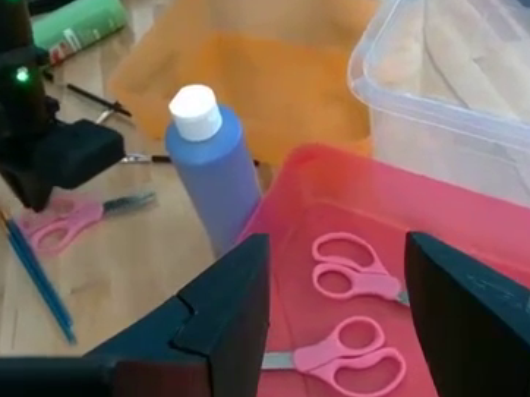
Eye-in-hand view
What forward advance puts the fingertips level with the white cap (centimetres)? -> 17.3 cm.
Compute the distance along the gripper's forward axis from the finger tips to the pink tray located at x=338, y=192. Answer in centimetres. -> 27.9 cm.
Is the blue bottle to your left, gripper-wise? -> Yep.
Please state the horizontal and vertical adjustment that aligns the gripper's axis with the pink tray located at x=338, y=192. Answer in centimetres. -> Right: 2.1 cm, down: 9.8 cm.
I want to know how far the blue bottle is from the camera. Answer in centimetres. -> 28.6 cm.
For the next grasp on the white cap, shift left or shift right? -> Left.
